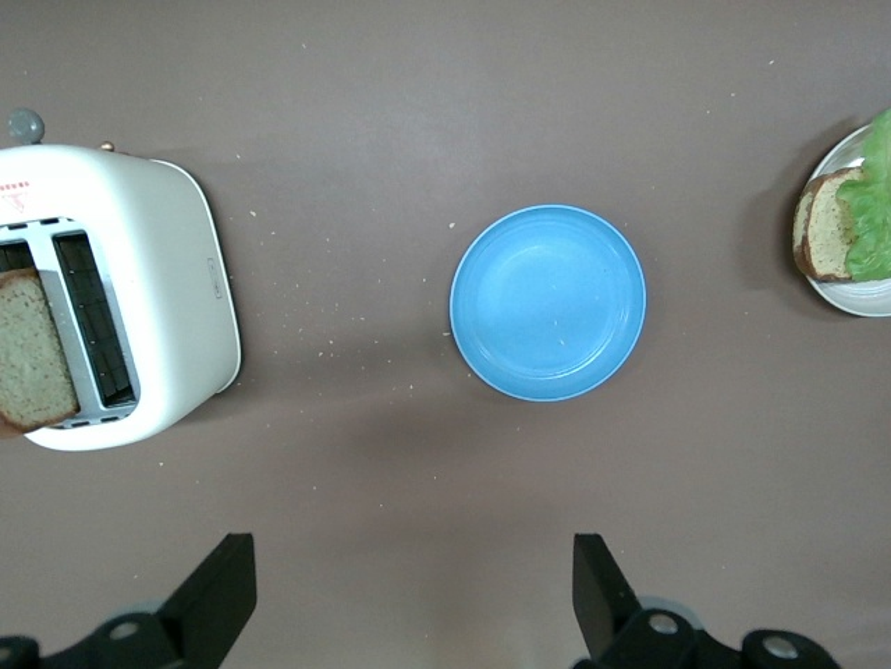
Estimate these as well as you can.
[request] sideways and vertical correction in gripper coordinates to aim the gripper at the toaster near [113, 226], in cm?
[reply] 22.5 to the left, 12.3 up
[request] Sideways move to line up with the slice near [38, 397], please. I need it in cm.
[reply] 27.1 to the left
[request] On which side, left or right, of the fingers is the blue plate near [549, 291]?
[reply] right
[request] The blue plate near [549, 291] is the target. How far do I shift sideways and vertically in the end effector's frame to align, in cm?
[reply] 11.1 to the right, 7.7 up
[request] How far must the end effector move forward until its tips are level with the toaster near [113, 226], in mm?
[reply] 221
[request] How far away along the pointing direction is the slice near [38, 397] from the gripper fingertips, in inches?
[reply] 7.9
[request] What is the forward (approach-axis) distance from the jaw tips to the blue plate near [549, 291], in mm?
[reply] 399
